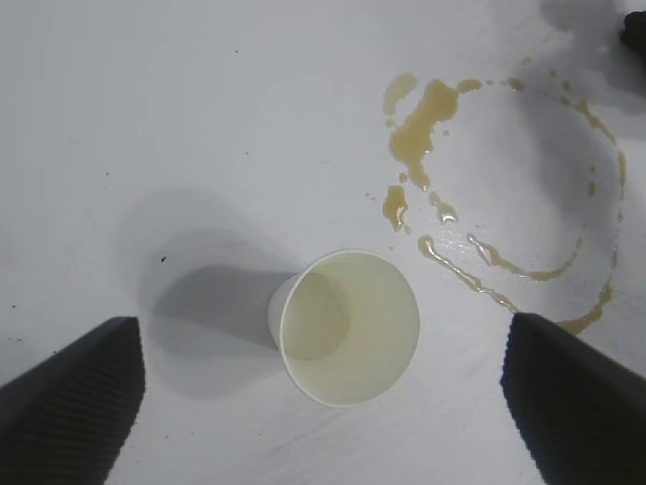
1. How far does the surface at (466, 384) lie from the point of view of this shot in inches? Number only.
13.4
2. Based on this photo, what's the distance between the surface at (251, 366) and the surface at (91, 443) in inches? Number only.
8.0
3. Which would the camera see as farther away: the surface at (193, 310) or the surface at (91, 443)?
surface at (193, 310)
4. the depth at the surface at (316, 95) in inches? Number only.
12.9
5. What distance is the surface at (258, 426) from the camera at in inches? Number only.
11.6
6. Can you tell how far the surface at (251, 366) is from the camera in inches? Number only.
11.7
